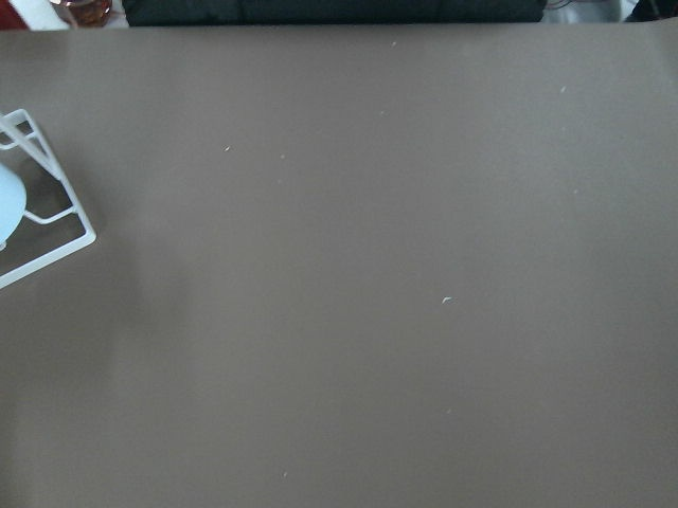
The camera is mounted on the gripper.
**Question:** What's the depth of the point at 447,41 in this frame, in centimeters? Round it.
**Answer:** 56 centimeters

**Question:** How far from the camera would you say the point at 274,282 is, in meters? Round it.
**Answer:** 0.44 meters

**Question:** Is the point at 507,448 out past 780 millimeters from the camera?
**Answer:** no

